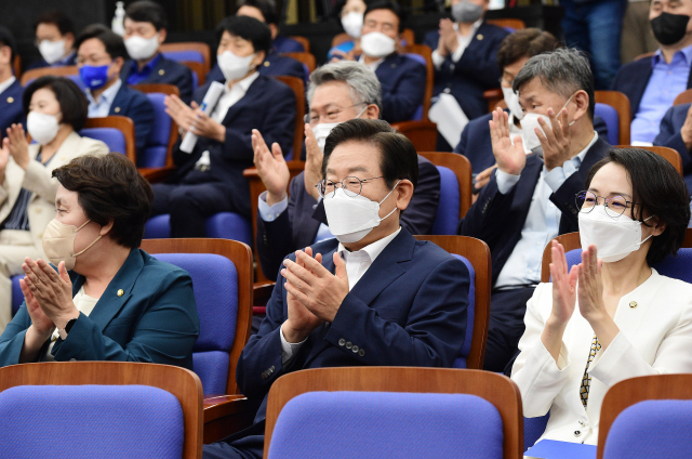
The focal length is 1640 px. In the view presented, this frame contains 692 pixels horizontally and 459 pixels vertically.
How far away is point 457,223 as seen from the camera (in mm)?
5793

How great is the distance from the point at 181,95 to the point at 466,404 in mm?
8235

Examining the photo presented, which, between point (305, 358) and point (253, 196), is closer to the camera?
point (305, 358)

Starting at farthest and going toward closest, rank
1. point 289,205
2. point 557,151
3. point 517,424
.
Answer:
point 289,205
point 557,151
point 517,424

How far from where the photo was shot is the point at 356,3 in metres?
11.5

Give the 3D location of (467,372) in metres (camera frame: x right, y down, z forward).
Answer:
(0.21, 0.25, 2.83)

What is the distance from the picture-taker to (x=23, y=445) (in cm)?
315

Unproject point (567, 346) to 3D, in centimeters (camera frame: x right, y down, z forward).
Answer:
(50, 26, 369)

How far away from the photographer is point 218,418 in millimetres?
3939

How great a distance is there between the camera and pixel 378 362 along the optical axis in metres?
3.54

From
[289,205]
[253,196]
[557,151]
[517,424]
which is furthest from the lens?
[253,196]

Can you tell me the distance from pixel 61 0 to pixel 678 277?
36.1 feet

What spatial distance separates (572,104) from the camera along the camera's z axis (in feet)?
17.8

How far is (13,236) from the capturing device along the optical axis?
7094mm

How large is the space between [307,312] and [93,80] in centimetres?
625

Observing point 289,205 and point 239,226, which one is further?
point 239,226

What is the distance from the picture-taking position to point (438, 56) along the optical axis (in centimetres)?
1014

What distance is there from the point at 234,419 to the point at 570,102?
1909 mm

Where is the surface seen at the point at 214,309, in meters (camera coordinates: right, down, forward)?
(-0.38, 0.23, 4.70)

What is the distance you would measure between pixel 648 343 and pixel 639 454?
39.5 inches

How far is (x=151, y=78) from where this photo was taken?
11.0 metres

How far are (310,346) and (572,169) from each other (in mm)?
1425

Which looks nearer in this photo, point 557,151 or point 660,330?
point 660,330
